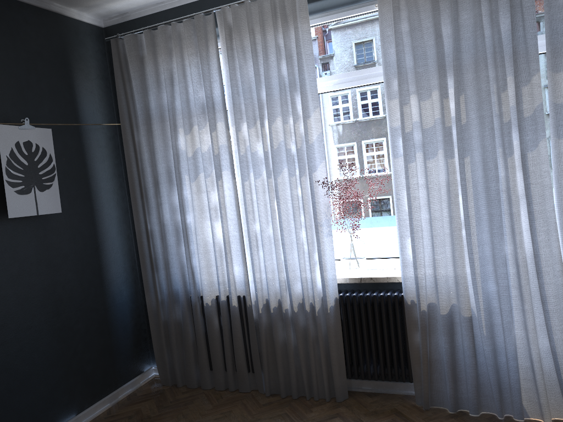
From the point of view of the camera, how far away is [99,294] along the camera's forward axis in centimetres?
373

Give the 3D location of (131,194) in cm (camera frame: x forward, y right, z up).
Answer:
(383, -118, 19)

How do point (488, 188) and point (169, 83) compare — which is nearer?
point (488, 188)

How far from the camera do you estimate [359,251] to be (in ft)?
11.1

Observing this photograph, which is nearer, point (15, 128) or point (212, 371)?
point (15, 128)

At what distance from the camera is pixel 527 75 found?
2667 mm

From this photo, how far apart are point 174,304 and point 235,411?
970 mm

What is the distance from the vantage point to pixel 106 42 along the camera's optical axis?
397cm

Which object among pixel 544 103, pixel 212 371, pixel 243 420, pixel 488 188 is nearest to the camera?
pixel 488 188

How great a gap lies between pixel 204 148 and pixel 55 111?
1077 millimetres

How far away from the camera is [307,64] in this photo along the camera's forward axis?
3.17m

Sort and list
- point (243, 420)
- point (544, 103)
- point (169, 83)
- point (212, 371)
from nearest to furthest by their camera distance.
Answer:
point (544, 103), point (243, 420), point (169, 83), point (212, 371)

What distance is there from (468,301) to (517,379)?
52 cm

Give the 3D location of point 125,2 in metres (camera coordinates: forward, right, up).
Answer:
(3.63, -1.16, 1.61)

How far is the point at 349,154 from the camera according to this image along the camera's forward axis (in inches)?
139

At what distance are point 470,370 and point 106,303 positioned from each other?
266cm

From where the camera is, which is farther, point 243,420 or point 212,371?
point 212,371

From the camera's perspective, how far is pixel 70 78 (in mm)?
3616

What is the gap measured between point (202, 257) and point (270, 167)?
0.89 m

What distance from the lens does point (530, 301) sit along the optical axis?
2.77 metres

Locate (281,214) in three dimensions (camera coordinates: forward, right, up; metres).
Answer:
(3.33, 0.00, 0.03)

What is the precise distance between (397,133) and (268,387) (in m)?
2.01

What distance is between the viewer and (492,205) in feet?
9.20
